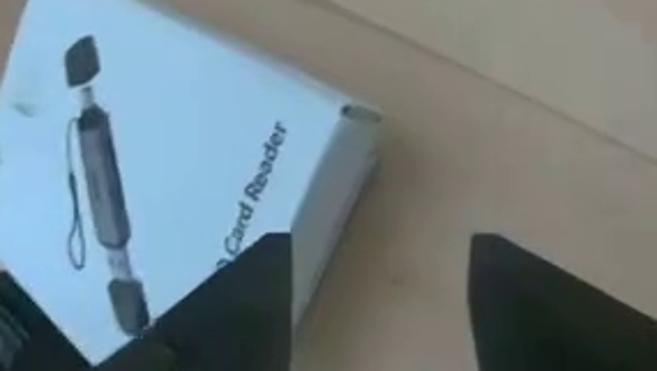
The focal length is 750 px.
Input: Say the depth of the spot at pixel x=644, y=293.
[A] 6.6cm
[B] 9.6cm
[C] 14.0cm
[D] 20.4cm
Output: C
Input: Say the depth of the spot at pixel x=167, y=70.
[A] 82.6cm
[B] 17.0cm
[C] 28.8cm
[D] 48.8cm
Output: B
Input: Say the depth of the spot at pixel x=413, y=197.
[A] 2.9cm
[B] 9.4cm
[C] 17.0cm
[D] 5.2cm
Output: C
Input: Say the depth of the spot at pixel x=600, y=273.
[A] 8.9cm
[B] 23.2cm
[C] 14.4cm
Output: C
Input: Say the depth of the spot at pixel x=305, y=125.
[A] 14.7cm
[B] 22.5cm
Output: A
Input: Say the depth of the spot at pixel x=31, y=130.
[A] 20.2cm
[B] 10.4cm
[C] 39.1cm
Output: A
